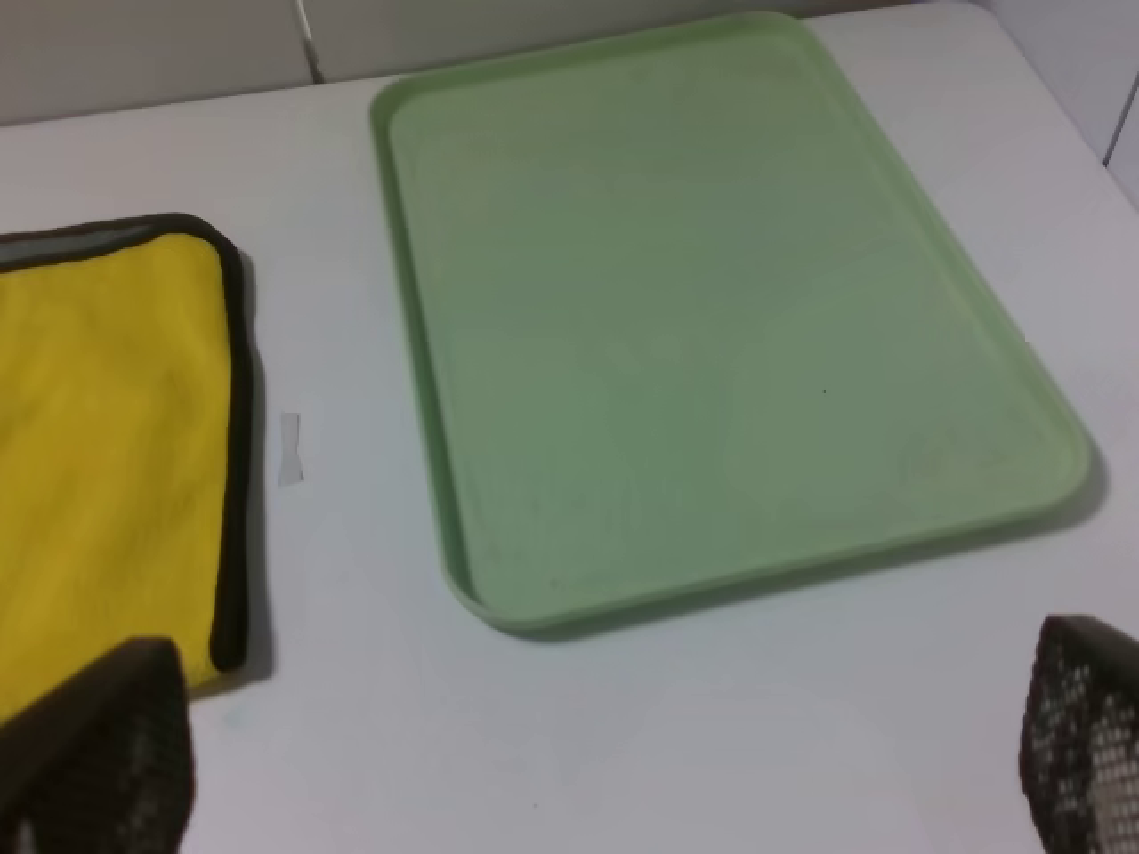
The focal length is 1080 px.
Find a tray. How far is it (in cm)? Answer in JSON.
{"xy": [714, 354], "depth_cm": 49.5}
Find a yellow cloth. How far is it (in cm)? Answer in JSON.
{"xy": [113, 338], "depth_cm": 51.3}
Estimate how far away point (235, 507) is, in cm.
44.8
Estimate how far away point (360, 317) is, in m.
0.522
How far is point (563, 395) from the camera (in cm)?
48.4
